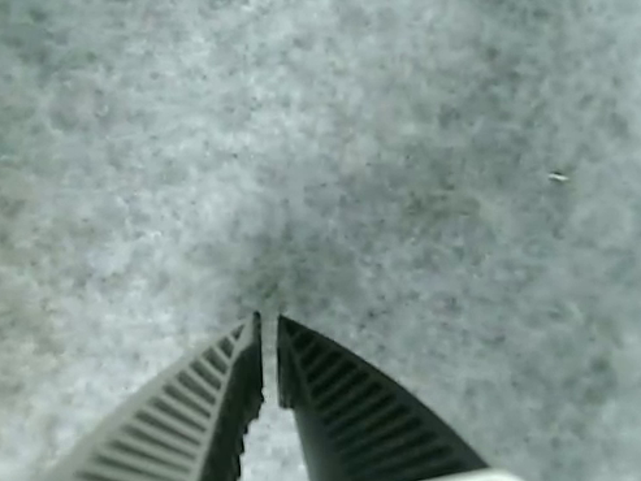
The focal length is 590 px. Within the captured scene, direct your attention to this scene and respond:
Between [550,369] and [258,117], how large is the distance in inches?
3.23

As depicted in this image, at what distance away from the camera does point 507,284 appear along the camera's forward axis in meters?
0.124

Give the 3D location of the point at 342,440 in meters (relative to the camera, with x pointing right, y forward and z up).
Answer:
(0.003, 0.085, -0.028)

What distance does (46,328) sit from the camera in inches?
4.68

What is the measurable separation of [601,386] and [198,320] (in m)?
0.088

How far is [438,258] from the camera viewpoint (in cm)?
12.1

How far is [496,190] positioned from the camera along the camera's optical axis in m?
0.119

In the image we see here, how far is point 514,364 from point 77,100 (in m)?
0.103

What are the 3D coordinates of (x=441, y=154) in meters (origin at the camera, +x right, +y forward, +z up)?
(0.024, 0.116, 0.017)

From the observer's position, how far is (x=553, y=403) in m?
0.132

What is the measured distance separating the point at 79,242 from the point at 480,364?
86 millimetres

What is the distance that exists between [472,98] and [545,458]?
82 millimetres

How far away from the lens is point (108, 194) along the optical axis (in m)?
0.113

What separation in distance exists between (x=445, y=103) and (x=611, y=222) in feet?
0.140

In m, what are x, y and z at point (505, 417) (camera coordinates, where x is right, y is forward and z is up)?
(0.040, 0.132, -0.039)

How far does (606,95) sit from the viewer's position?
116 mm

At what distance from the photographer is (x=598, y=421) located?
0.134 meters

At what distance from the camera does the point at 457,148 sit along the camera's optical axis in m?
0.116
